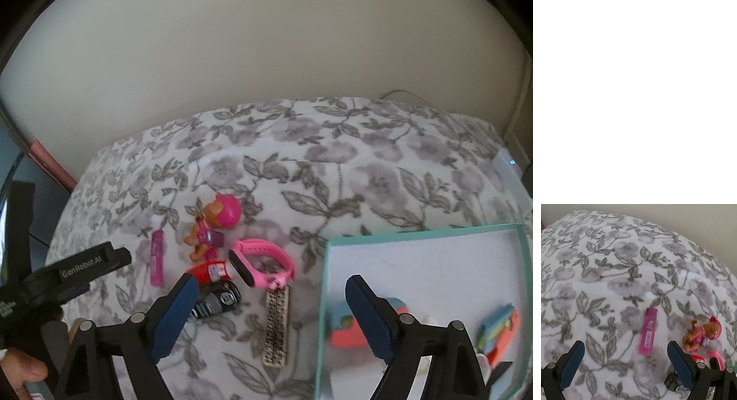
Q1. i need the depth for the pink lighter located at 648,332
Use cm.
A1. 18.0 cm

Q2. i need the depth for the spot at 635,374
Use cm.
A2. 15.9 cm

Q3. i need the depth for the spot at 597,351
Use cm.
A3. 16.8 cm

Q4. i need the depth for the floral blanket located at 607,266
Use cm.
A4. 24.2 cm

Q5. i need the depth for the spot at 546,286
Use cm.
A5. 20.8 cm

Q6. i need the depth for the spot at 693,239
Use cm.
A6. 33.3 cm

